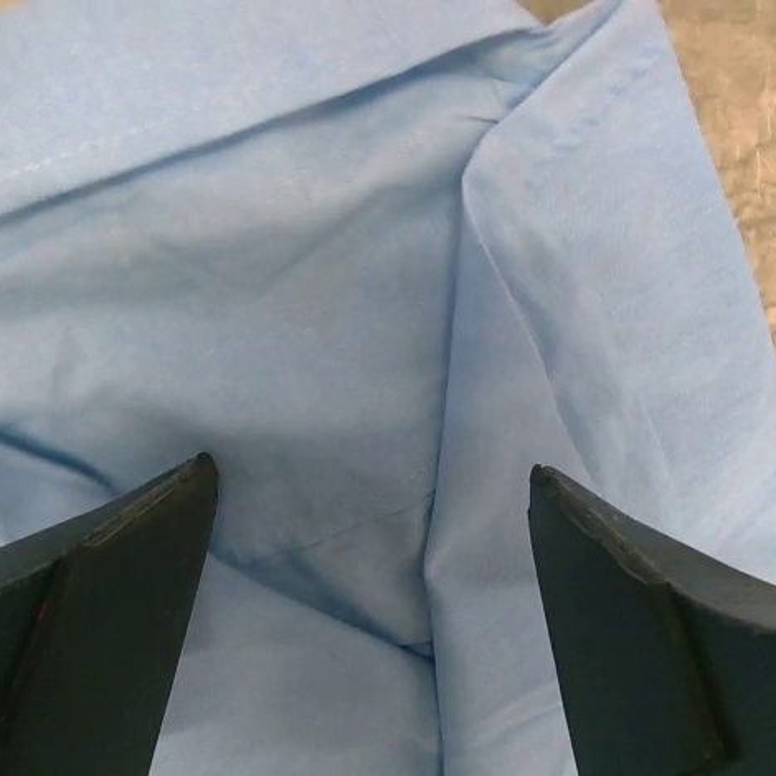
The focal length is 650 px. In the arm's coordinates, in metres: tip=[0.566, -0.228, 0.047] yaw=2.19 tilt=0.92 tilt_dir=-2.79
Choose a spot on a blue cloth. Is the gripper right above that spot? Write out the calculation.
Blue cloth: at (392, 255)
Going straight down, the gripper lands at: (346, 467)
Offset right in the image: about 0.011 m
Offset up in the image: about 0.055 m
Image right, in the arm's axes = (cos(yaw), sin(yaw)) = (cos(2.19), sin(2.19)) = (-0.580, 0.814)
Image up, in the arm's axes = (-sin(yaw), cos(yaw)) = (-0.814, -0.580)
Move = offset right * image right + offset up * image up = 0.011 * (-0.580, 0.814) + 0.055 * (-0.814, -0.580) = (-0.051, -0.023) m
New position = tip + move = (0.566, -0.228) + (-0.051, -0.023) = (0.515, -0.251) m
Length of the move = sqrt((-0.051)^2 + (-0.023)^2) = 0.056 m
Lined up (within 0.02 m)? 0.056 >= 0.02, so no
